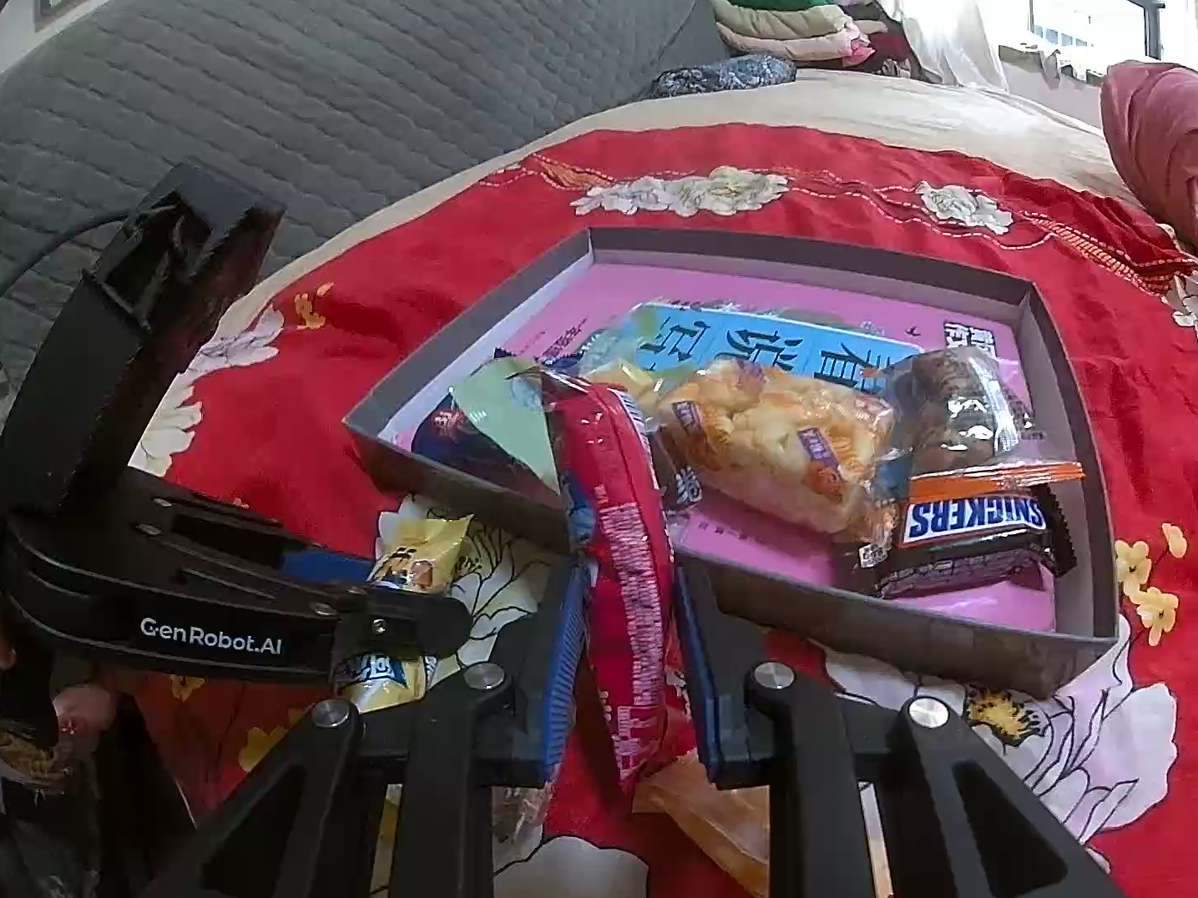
**Question:** How wide is the red packet, so I know how far to open the claw? No need to be exact.
**Answer:** 2 cm

